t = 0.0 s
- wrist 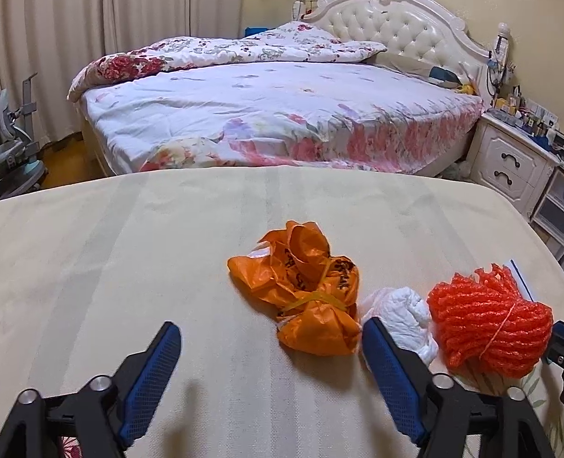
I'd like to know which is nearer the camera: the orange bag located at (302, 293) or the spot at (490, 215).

The orange bag located at (302, 293) is closer.

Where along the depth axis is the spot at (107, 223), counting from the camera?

Depth: 203 mm.

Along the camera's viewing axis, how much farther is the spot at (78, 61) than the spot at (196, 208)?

It's 1346 mm deeper.

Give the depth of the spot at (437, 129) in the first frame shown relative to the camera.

Approximately 826 mm.

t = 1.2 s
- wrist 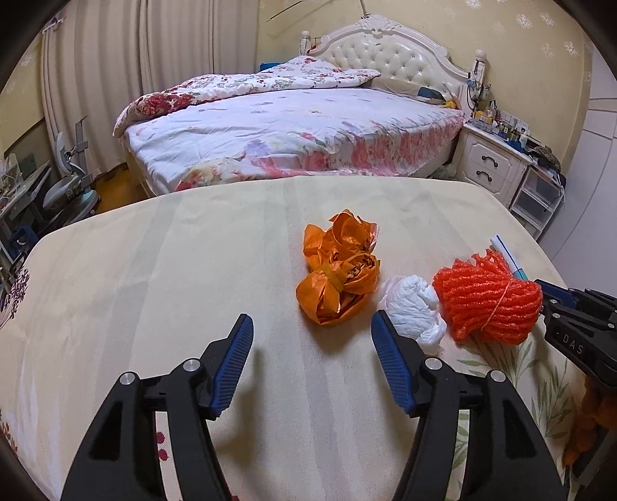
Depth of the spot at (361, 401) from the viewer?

The depth is 109 mm.

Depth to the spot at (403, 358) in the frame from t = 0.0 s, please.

Somewhere near 82 mm.

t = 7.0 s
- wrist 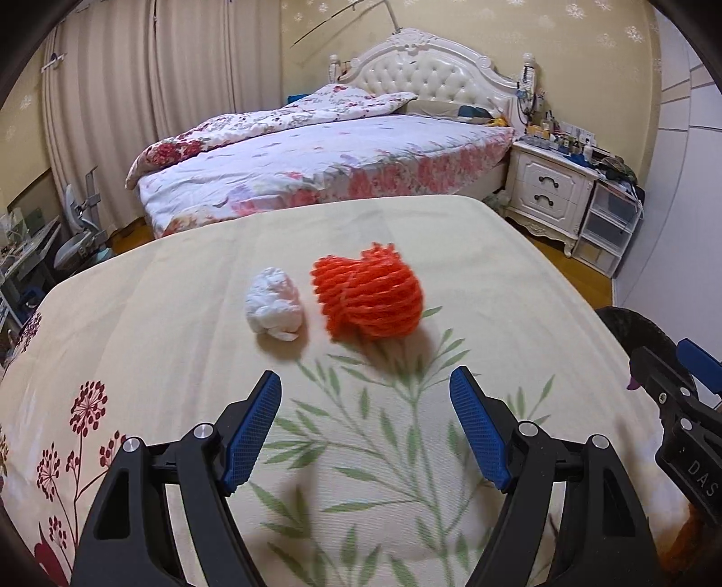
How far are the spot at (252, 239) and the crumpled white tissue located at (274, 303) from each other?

The distance is about 151 mm.

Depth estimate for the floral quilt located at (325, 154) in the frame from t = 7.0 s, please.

The depth is 599 mm.

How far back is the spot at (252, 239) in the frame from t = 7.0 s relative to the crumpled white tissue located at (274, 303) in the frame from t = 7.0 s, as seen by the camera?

Just about 116 mm.

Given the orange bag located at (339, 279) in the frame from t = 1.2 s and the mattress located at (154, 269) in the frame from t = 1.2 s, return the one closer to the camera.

The orange bag is nearer.

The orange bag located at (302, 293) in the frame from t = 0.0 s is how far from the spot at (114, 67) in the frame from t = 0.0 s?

Roughly 1057 mm.

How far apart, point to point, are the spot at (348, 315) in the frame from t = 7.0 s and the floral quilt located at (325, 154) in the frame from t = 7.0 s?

About 581 mm.

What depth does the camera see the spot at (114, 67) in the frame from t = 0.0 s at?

The camera is 752 mm from the spot at (114, 67) in the frame from t = 0.0 s.

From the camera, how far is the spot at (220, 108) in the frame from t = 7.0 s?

Somewhere near 1887 mm.

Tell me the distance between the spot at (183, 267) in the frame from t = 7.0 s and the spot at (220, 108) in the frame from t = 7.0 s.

It comes to 2732 mm.

